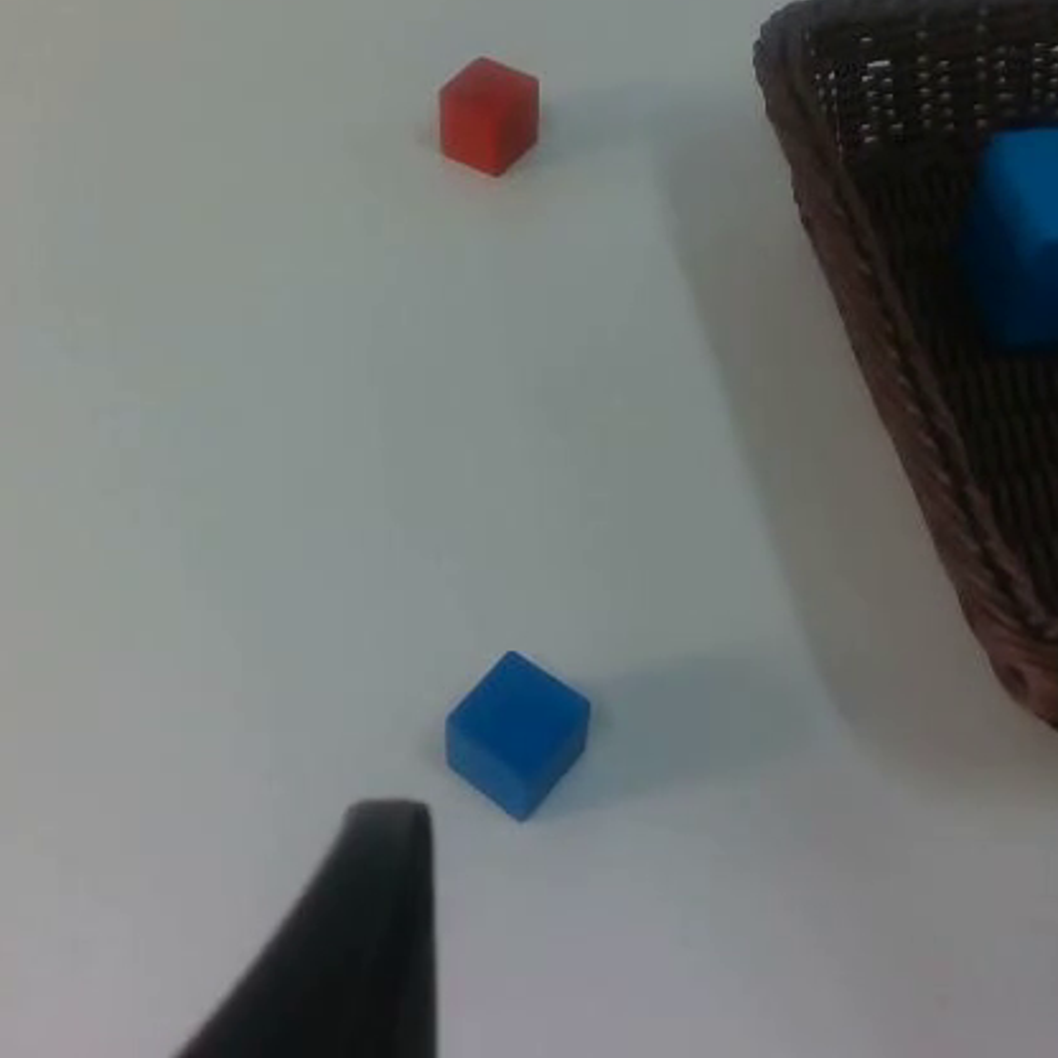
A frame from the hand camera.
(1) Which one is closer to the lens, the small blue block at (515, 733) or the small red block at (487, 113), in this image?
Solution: the small blue block
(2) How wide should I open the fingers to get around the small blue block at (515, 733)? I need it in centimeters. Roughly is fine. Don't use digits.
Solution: three centimetres
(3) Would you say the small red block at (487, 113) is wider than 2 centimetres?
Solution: yes
